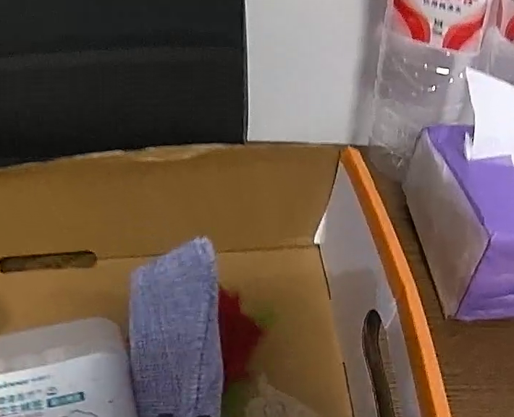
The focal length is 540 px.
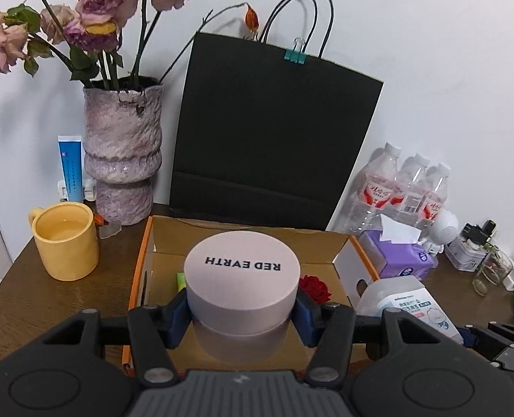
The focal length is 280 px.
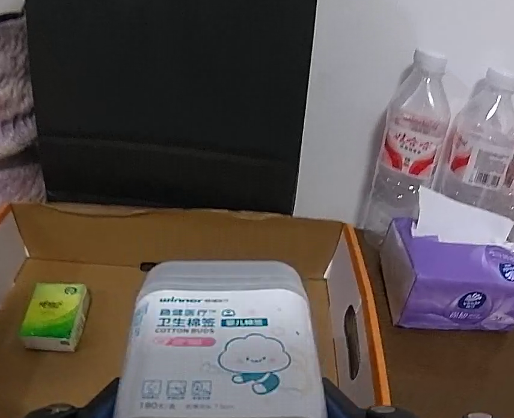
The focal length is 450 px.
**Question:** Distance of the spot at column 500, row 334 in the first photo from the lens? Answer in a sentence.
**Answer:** The estimated depth of the spot at column 500, row 334 in the first photo from the camera is 26.7 centimeters.

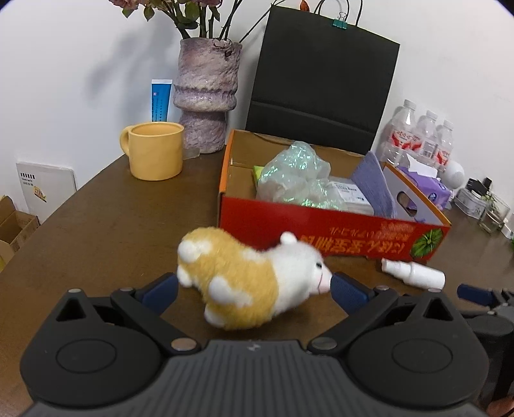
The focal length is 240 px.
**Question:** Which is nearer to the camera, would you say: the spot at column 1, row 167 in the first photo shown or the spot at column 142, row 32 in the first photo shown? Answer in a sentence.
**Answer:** Measured from the camera, the closer of the spot at column 1, row 167 in the first photo shown and the spot at column 142, row 32 in the first photo shown is the spot at column 142, row 32 in the first photo shown.

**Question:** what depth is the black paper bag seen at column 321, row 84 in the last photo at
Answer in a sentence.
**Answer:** Along the camera's viewing axis, the black paper bag seen at column 321, row 84 in the last photo is 37.5 centimeters out.

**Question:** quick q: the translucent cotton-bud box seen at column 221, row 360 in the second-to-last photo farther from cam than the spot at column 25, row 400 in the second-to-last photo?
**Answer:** No.

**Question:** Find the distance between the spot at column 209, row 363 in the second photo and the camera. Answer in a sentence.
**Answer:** The distance from the camera to the spot at column 209, row 363 in the second photo is 29.1 centimeters.

